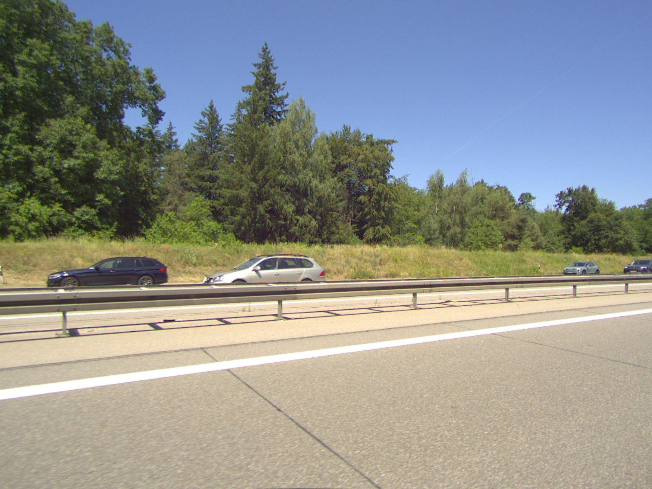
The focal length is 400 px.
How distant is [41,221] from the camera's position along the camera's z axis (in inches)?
1198

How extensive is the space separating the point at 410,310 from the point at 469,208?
64.1 metres

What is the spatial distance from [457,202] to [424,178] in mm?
6491

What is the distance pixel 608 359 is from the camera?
18.6 ft

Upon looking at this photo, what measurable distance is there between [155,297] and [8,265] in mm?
21201

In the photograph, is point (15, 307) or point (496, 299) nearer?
point (15, 307)

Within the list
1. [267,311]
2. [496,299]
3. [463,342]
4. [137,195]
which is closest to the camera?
[463,342]

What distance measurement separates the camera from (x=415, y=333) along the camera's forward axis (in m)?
6.89

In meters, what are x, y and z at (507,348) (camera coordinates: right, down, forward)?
(2.75, 1.51, 6.20)

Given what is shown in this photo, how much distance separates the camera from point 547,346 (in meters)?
6.30

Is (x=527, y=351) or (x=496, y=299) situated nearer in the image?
(x=527, y=351)

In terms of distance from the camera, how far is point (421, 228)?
5788 centimetres

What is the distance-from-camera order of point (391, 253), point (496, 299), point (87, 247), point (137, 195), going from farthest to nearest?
1. point (137, 195)
2. point (391, 253)
3. point (87, 247)
4. point (496, 299)

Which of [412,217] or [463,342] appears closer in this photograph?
[463,342]

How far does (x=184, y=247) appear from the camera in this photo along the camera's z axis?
28.6 metres

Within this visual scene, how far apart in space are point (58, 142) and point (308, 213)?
26.8 meters

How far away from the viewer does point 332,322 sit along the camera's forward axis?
25.4 feet

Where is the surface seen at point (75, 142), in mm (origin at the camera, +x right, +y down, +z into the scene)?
(-20879, -8151, 32441)

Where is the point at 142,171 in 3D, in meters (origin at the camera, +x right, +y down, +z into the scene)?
(-26.99, -10.33, 57.82)

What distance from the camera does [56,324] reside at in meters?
7.06

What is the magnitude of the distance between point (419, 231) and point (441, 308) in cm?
4884

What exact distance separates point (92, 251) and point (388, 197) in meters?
43.9

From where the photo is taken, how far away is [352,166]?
205ft
